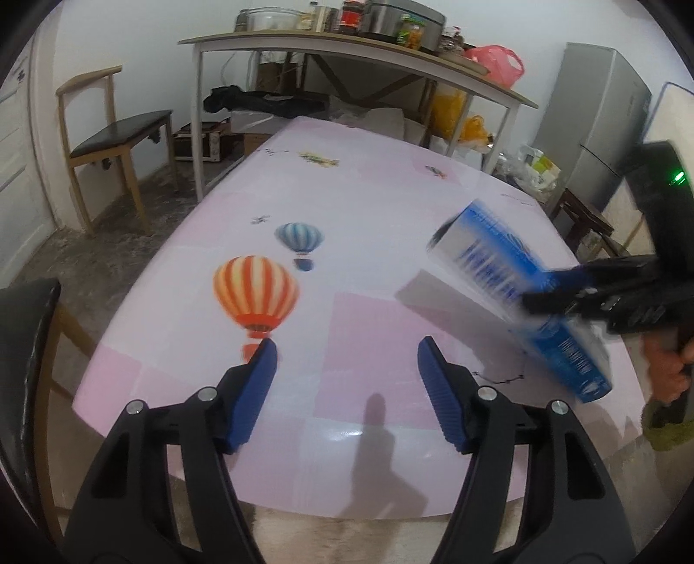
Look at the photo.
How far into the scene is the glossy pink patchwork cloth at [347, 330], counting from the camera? 17.1 cm
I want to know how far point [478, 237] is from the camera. 16.6 cm
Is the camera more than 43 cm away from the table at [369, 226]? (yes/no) no
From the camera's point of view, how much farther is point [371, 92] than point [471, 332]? 120.3 cm
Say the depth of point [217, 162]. 129.0 cm
